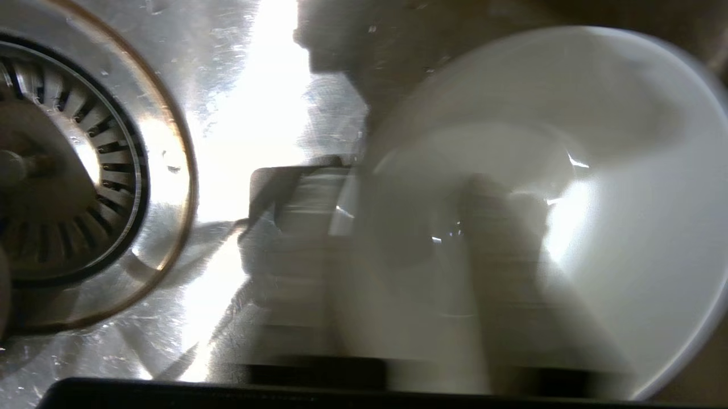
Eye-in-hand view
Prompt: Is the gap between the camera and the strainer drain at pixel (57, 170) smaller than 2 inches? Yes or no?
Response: no

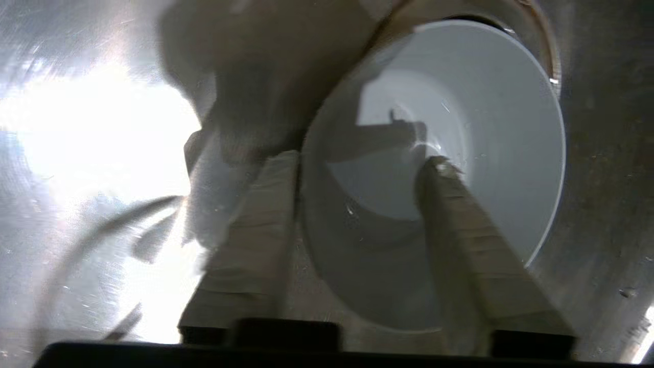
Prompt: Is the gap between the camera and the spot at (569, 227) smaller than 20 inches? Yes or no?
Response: yes

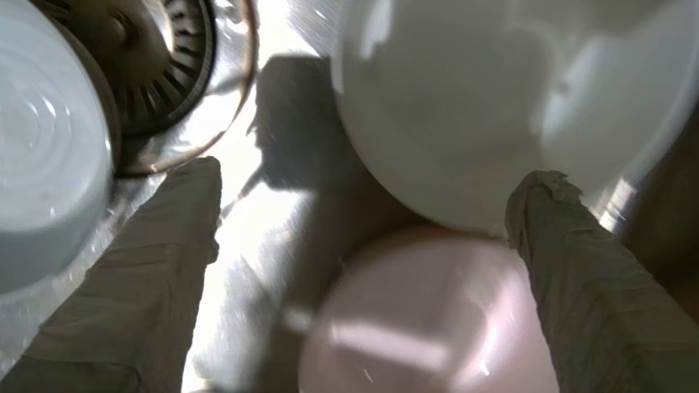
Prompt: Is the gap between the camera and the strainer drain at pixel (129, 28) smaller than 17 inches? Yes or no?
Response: yes

